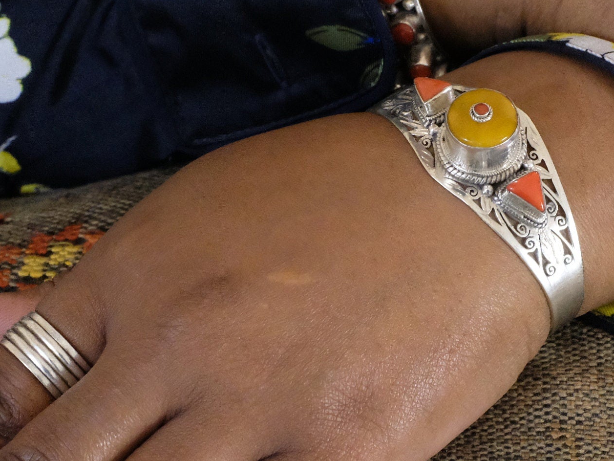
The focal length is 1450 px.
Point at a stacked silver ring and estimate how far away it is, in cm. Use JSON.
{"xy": [45, 354], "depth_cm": 32.1}
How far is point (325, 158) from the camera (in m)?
0.337
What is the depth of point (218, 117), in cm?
39.8
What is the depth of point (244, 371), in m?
0.309
